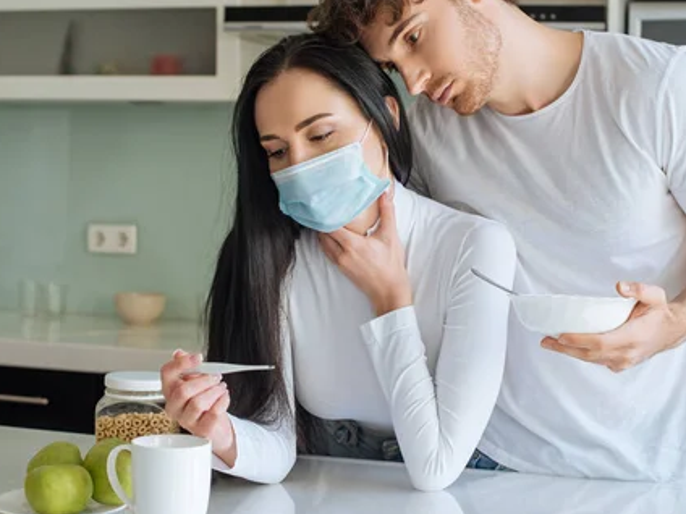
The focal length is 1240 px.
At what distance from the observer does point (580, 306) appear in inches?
51.3

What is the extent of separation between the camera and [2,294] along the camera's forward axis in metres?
3.71

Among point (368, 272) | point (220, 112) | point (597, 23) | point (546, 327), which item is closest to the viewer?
point (546, 327)

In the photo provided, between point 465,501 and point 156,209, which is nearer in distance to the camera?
point 465,501

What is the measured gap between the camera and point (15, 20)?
10.7 ft

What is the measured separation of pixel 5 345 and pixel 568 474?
67.2 inches

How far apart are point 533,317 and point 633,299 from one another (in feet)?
0.44

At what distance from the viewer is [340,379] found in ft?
5.32

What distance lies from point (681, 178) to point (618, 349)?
0.34 metres

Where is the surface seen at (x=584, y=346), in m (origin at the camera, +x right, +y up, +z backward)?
(0.27, -0.10, -1.37)

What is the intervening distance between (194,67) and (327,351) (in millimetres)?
1640

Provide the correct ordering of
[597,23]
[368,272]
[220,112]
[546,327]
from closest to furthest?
[546,327] < [368,272] < [597,23] < [220,112]

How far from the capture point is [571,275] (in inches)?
66.7

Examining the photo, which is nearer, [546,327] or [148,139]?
[546,327]

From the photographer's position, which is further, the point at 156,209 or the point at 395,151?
the point at 156,209

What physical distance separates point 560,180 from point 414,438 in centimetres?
43

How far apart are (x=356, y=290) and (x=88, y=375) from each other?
145 cm

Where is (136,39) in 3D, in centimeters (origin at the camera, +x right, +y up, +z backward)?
(-53, 56, -316)

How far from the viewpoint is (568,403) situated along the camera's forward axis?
5.51 feet

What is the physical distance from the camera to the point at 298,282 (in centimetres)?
165

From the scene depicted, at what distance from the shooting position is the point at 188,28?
10.2 feet

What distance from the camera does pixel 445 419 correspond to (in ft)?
5.02

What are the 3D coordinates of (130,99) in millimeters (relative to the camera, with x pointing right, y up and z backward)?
(-531, 393, -3093)
